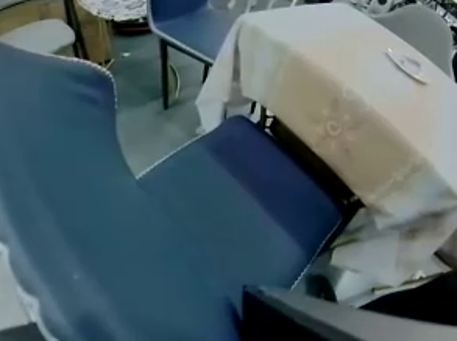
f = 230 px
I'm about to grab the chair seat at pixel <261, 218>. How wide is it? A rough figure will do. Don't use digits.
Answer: Thirty-eight centimetres.
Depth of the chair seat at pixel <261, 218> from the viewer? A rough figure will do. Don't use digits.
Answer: Forty-eight centimetres.
